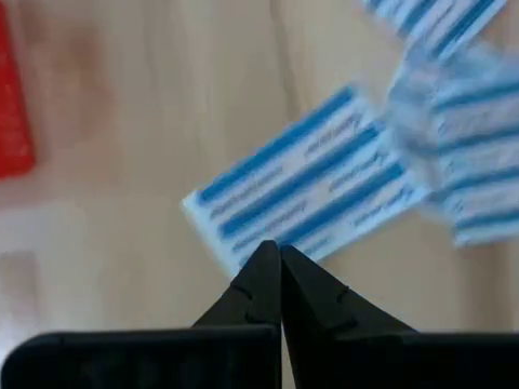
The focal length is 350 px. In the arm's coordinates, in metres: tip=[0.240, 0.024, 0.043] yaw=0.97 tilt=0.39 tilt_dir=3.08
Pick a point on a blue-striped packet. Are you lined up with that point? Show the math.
Blue-striped packet: at (325, 183)
Spot straight below the gripper: (294, 240)
Error right in the picture ≈ 0.012 m
Error up in the picture ≈ 0.024 m
Picture right, in the arm's axes = (cos(yaw), sin(yaw)) = (cos(0.97), sin(0.97)) = (0.565, 0.825)
Picture up, in the arm's axes = (-sin(yaw), cos(yaw)) = (-0.825, 0.565)
Move = error right × picture right + error up × picture up = 0.012 × (0.565, 0.825) + 0.024 × (-0.825, 0.565) = (-0.013, 0.023) m
Goal = tip + move = (0.240, 0.024) + (-0.013, 0.023) = (0.227, 0.047) m
Length of the move = √((-0.013)² + 0.023²) = 0.026 m
Lined up (within 0.02 m)? 0.026 ≥ 0.02, so no
